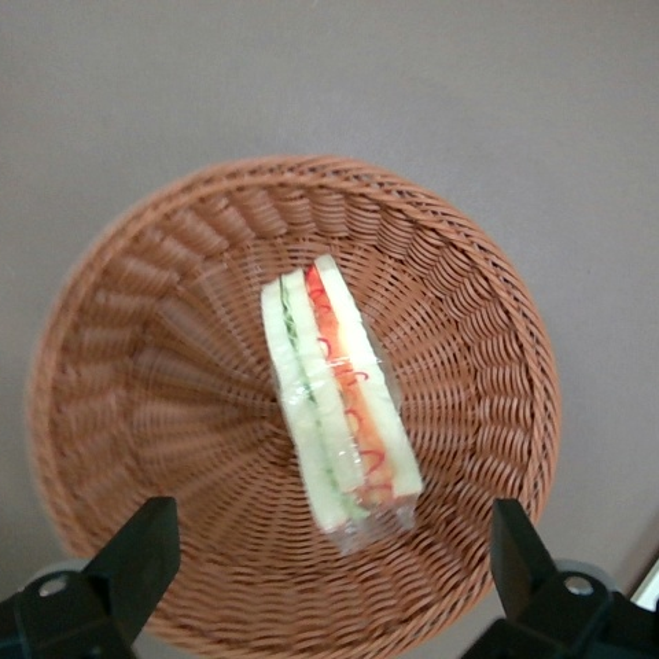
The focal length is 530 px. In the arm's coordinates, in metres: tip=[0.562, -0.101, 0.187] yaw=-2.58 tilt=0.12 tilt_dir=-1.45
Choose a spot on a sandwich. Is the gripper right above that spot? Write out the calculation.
Sandwich: at (338, 405)
Where the gripper would land: (341, 451)
Gap right in the image ≈ -0.002 m
Gap up in the image ≈ 0.016 m
Image right, in the arm's axes = (cos(yaw), sin(yaw)) = (cos(-2.58), sin(-2.58)) = (-0.846, -0.533)
Image up, in the arm's axes = (-sin(yaw), cos(yaw)) = (0.533, -0.846)
Move = gap right × image right + gap up × image up = -0.002 × (-0.846, -0.533) + 0.016 × (0.533, -0.846) = (0.010, -0.012) m
New position = tip + move = (0.562, -0.101) + (0.010, -0.012) = (0.572, -0.113) m
Distance to move = √(0.010² + (-0.012)²) = 0.016 m
Lined up (within 0.02 m)? 0.016 < 0.02, so yes
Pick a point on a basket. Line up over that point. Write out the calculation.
Basket: at (114, 411)
Where the gripper would land: (341, 451)
Gap right in the image ≈ -0.140 m
Gap up in the image ≈ -0.001 m
Image right, in the arm's axes = (cos(yaw), sin(yaw)) = (cos(-2.58), sin(-2.58)) = (-0.846, -0.533)
Image up, in the arm's axes = (-sin(yaw), cos(yaw)) = (0.533, -0.846)
Move = gap right × image right + gap up × image up = -0.140 × (-0.846, -0.533) + (-0.001) × (0.533, -0.846) = (0.118, 0.075) m
New position = tip + move = (0.562, -0.101) + (0.118, 0.075) = (0.680, -0.026) m
Distance to move = √(0.118² + 0.075²) = 0.140 m
Already lined up (within 0.02 m)? 0.140 ≥ 0.02, so no
